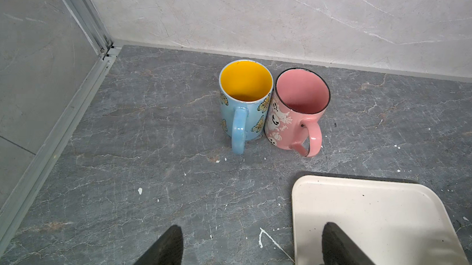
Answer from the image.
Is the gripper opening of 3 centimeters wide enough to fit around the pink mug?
No
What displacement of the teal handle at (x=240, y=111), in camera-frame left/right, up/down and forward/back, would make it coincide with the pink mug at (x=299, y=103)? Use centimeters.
right: 10.3, up: 2.0 and forward: 7.5
